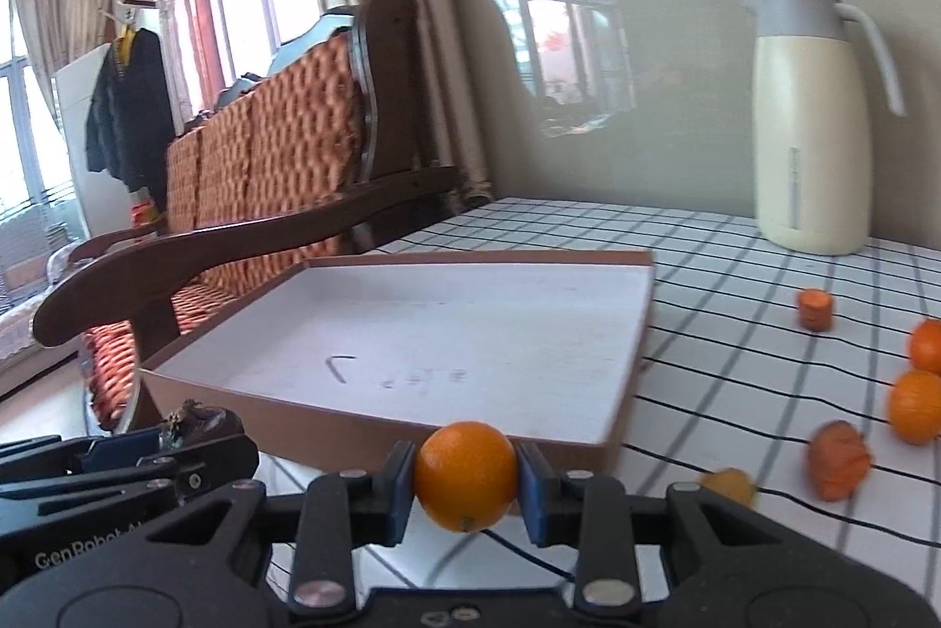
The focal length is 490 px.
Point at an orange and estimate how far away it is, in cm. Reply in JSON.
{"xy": [465, 480], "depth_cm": 11.9}
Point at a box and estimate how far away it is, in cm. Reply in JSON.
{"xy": [352, 355], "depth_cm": 36.4}
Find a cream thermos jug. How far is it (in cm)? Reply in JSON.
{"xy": [812, 141], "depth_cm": 34.5}
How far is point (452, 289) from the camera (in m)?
0.413
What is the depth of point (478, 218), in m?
0.687
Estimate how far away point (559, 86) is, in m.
0.664
